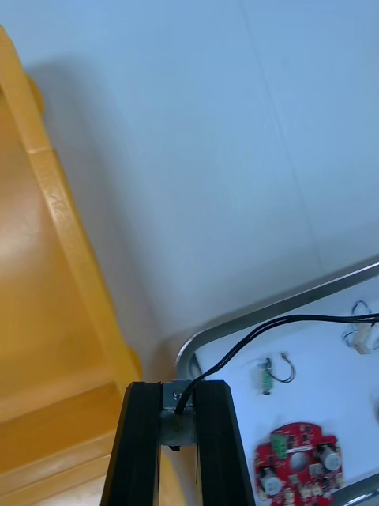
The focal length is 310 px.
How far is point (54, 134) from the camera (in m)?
0.26
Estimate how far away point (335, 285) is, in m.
0.27
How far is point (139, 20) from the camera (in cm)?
26.1
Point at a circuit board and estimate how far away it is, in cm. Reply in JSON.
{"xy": [302, 461], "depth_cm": 30.7}
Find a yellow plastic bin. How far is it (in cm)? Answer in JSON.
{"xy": [65, 368], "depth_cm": 28.0}
